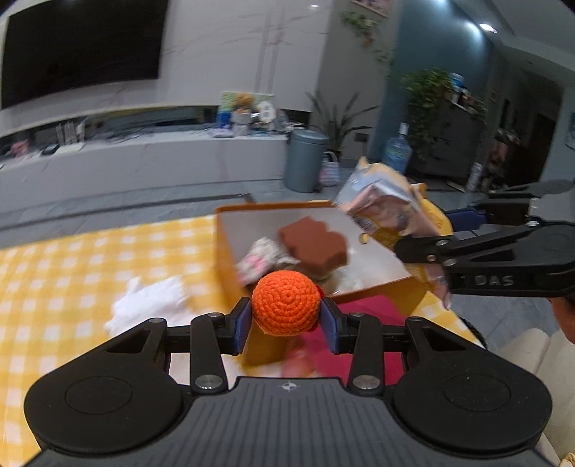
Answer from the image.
**What's the camera depth reading for the white cloth at (x=151, y=302)?**
About 0.320 metres from the camera.

**The point at (x=386, y=266) is how far from the camera?**
0.465 metres, roughly.

**How far is the point at (x=320, y=119) from me, looking through this camera?**
It's about 2.013 metres away.

**In this photo, does the point at (x=77, y=193) lie less than 0.5 metres from the point the shot was taken from? (Y/N)**
N

**Along the viewing direction, how far away is the point at (x=199, y=219)?**
0.561 metres, roughly.

